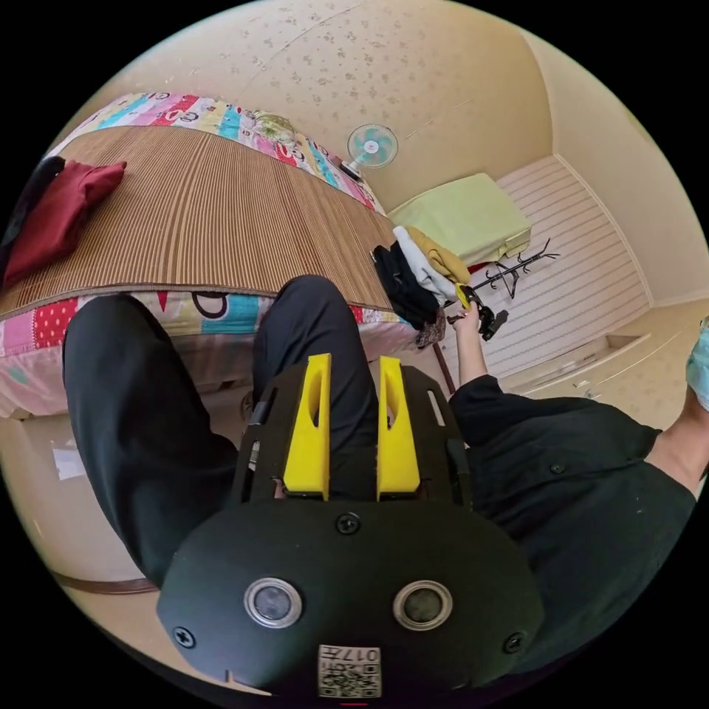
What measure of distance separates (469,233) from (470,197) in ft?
1.512

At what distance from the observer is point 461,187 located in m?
1.638

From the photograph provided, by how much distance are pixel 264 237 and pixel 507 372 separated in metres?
2.666

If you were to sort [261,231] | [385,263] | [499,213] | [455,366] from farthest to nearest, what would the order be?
[455,366], [499,213], [385,263], [261,231]

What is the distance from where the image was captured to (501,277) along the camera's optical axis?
73.12 inches

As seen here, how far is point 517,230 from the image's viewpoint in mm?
1495

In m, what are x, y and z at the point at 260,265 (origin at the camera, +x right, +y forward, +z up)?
(-0.227, 0.420, 0.224)

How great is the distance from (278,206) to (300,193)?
217 millimetres

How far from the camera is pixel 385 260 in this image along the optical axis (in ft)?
2.712

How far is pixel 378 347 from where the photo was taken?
891 millimetres

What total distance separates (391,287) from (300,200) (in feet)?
1.665

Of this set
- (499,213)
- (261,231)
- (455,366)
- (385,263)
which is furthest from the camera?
(455,366)

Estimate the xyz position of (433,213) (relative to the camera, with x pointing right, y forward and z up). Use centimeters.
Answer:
(81.9, 183.9, 163.1)

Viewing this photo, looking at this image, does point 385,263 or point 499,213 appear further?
point 499,213

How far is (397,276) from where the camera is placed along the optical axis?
2.618ft

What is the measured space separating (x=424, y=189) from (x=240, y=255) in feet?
7.935

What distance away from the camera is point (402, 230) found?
769 millimetres

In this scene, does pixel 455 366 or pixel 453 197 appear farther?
pixel 455 366

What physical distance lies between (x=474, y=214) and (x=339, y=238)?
193.2cm

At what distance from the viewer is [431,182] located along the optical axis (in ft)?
5.535

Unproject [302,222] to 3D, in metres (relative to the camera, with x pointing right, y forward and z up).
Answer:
(-0.190, 0.597, 0.474)

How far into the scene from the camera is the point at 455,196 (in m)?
1.695

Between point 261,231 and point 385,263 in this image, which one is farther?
point 385,263
